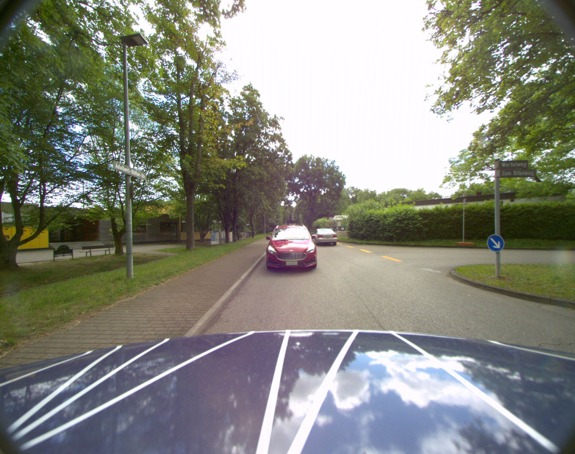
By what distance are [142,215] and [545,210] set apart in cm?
2777

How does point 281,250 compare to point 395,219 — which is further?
point 395,219

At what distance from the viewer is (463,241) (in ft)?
42.2

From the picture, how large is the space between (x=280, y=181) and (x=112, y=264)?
13.0 m

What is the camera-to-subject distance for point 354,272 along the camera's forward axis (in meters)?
7.14

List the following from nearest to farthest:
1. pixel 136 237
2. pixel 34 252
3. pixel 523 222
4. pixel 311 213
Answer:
pixel 523 222 → pixel 34 252 → pixel 136 237 → pixel 311 213

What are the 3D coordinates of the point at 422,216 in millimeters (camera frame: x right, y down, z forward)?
(9842, -967, 14837)

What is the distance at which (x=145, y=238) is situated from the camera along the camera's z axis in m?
26.3

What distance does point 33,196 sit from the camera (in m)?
9.40

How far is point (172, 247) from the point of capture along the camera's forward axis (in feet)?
79.9

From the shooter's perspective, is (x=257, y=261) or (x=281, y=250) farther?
(x=257, y=261)

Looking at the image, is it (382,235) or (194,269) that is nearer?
(194,269)

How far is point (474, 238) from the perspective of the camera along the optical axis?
1350cm

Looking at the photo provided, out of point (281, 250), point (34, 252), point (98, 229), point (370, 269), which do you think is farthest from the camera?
point (98, 229)

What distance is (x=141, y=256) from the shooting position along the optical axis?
1664 centimetres

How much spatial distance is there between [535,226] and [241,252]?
1784cm

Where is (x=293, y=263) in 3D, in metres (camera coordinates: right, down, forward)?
(0.15, 1.13, 6.71)

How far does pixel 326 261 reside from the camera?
371 inches

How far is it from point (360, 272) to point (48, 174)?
11943 mm

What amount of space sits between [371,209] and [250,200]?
1205 cm

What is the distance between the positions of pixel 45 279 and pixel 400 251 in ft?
59.8

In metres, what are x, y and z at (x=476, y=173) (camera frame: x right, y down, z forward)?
(16.86, -5.00, 18.12)

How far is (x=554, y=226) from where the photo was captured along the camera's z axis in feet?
38.7
